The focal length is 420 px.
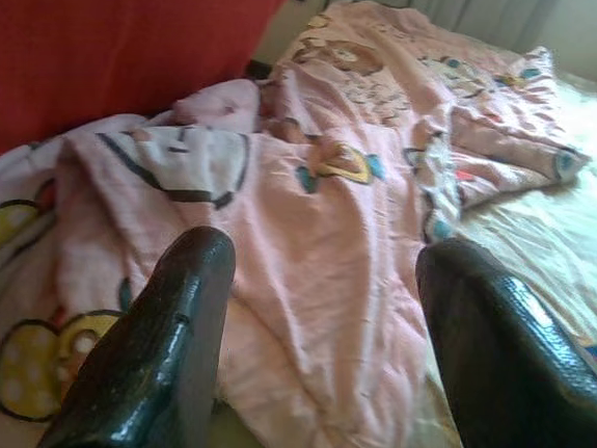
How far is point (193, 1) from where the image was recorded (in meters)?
0.40

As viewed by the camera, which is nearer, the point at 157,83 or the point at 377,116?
the point at 157,83

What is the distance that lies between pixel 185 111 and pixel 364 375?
31.7 centimetres

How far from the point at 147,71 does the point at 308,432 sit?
0.36 metres

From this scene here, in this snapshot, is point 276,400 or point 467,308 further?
point 276,400

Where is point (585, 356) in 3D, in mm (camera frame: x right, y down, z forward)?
(41, 19, 60)

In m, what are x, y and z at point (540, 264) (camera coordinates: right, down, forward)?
(0.301, 0.051, 0.522)

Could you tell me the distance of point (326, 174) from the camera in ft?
1.29

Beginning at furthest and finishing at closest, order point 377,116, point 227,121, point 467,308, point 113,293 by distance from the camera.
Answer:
1. point 377,116
2. point 227,121
3. point 113,293
4. point 467,308

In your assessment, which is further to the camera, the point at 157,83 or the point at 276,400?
the point at 157,83

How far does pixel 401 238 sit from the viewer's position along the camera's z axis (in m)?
0.42

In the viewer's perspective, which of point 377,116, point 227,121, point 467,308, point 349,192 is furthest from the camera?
point 377,116

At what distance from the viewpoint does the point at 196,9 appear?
0.41 m

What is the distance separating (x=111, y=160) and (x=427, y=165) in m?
0.34

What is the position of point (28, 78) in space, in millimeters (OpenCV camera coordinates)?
(-188, -101, 290)

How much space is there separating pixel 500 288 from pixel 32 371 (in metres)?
0.29

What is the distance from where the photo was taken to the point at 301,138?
533 millimetres

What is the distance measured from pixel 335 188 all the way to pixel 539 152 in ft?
1.52

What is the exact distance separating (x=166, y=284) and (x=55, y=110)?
1.134 feet

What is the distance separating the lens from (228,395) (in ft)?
0.93

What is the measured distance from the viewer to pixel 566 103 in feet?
3.49

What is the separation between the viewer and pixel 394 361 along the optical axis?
334 mm

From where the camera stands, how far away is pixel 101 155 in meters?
0.32
